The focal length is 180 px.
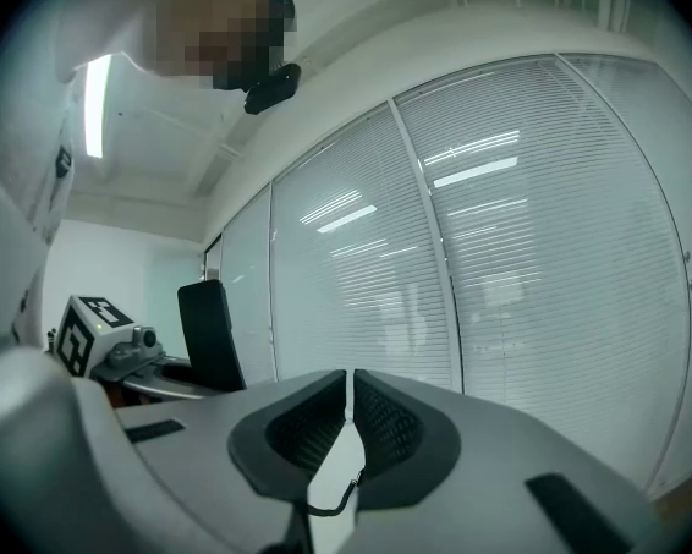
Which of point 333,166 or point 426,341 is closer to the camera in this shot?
point 426,341

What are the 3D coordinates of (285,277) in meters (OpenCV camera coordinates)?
(-0.392, -0.001, 1.171)

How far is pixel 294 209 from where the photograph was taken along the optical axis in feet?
3.928

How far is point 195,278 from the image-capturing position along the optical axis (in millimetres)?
2396

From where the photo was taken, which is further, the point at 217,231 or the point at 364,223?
the point at 217,231

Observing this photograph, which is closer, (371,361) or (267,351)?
(371,361)

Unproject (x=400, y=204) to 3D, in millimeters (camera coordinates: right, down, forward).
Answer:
(237, -320, 765)

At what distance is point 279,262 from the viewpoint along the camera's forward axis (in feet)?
4.023

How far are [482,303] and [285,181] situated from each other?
1474 millimetres

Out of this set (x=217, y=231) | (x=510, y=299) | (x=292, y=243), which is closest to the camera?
(x=510, y=299)

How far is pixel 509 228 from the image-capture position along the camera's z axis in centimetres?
50.2

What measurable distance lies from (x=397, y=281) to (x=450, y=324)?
10.64 inches

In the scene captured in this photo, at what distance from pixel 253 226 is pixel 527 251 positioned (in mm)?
1807

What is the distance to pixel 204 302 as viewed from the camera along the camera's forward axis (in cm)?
14.7

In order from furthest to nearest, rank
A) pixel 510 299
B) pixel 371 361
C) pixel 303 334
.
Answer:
pixel 303 334
pixel 371 361
pixel 510 299

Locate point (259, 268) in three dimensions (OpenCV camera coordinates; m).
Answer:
(-0.668, -0.068, 1.369)

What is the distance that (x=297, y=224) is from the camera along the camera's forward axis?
115.6 centimetres

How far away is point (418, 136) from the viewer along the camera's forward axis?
72.5 centimetres

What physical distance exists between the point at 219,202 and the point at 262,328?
2.154 metres

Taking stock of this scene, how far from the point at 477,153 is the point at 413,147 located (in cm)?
28.8

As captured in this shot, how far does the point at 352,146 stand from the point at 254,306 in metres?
1.311

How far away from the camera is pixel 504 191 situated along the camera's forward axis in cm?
51.1

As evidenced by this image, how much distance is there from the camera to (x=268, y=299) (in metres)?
1.252
